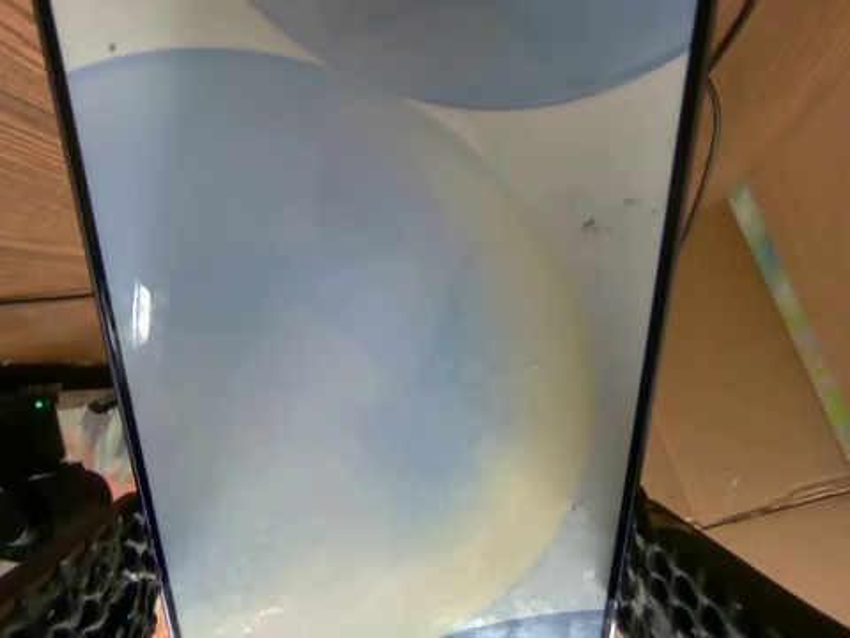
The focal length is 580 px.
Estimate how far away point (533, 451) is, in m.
0.081
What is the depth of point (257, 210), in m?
0.070
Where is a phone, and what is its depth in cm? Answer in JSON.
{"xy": [379, 174], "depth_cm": 6.9}
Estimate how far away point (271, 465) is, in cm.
8.1
